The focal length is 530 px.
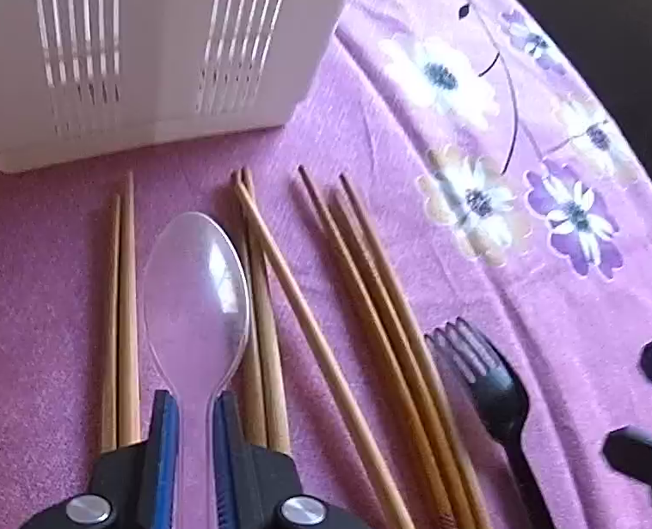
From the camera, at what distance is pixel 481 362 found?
0.199 m

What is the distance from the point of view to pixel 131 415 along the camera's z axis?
0.152m

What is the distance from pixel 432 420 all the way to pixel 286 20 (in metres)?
0.149

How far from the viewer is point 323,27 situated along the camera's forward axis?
0.585 ft

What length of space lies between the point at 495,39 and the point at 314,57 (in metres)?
0.204

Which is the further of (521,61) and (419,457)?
(521,61)

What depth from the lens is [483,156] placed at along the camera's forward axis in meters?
0.264

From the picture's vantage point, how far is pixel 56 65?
14.0 cm

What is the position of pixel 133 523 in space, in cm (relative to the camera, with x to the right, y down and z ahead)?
(-2.8, 4.1, 7.1)

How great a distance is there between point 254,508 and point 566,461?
0.576 ft

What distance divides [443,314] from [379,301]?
0.030 meters

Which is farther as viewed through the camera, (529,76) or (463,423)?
(529,76)

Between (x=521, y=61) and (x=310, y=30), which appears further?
(x=521, y=61)

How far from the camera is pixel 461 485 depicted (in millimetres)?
179

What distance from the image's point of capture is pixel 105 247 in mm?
178

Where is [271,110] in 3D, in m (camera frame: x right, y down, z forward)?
(-0.021, -0.064, 0.213)

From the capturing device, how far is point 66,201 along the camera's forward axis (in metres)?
0.180

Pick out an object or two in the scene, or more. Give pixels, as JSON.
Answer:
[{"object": "clear plastic spoon", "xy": [198, 293]}]
